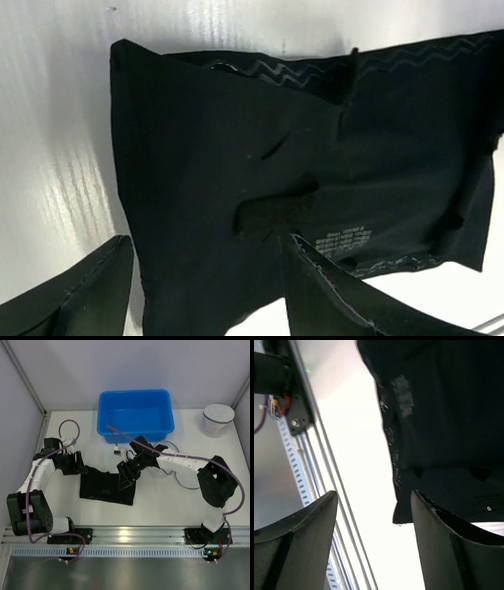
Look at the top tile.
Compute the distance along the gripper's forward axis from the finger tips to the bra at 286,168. 0.067 metres
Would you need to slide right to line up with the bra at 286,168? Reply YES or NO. YES
